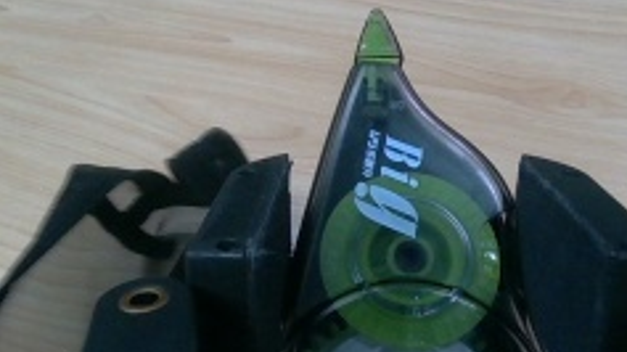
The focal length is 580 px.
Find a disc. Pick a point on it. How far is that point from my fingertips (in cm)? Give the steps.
Where the fingertips would meet: pixel (391, 210), depth ≈ 11.2 cm
Disc: pixel (443, 258), depth ≈ 8.7 cm
Ahead = object depth − fingertip depth = 8.7 − 11.2 = -2.5 cm
Right of the fingertips ≈ 0.6 cm
Down from the fingertips ≈ 0.6 cm
Total distance = √(ahead² + right² + down²) = √((-2.5)² + 0.6² + 0.6²) = 2.6 cm
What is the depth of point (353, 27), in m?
0.348
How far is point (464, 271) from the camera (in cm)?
8.6
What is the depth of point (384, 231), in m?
0.087
